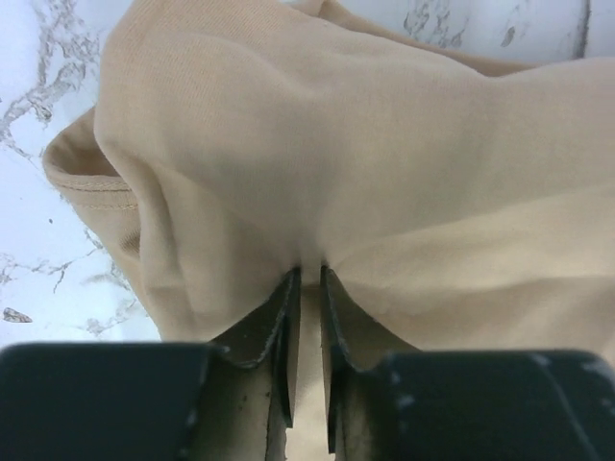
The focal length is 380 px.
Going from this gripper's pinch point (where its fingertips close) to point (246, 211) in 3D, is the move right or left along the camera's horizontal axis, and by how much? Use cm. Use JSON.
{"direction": "left", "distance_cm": 2.2}

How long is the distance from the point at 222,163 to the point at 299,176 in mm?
25

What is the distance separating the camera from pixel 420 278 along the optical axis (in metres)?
0.151

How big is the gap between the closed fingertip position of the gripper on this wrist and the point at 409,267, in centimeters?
4.0

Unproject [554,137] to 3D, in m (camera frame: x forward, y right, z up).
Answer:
(0.122, 0.080, 0.031)

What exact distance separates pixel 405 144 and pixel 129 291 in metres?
0.128

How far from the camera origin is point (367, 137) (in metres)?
0.123

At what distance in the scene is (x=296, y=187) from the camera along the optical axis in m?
0.128

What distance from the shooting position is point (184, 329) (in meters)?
0.147

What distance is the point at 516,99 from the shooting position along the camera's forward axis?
0.121 metres

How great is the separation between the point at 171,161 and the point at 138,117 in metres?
0.016

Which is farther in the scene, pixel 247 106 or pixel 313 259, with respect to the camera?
pixel 313 259

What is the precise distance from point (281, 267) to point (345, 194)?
0.039 meters

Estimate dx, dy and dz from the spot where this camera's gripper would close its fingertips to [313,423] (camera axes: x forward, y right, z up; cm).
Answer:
(1.6, 0.2, -6.6)

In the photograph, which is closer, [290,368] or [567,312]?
[290,368]

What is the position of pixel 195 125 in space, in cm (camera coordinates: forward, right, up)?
(11.7, -3.7, 3.3)

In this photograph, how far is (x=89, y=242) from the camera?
152 mm

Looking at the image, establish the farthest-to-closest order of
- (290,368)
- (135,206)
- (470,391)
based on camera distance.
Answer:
(135,206) > (290,368) > (470,391)

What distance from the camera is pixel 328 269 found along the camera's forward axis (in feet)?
0.476

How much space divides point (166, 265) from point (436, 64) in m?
0.116

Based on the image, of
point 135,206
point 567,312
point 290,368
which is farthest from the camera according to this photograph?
point 567,312

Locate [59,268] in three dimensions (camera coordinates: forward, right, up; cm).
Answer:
(15.4, -10.5, -1.5)

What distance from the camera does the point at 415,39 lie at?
5.46 inches

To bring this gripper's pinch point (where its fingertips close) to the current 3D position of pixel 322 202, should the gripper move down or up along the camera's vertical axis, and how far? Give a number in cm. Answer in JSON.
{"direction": "up", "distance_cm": 2.9}

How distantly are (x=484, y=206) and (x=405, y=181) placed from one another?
0.032 m

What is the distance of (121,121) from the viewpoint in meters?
0.116

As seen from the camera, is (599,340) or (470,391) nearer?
(470,391)
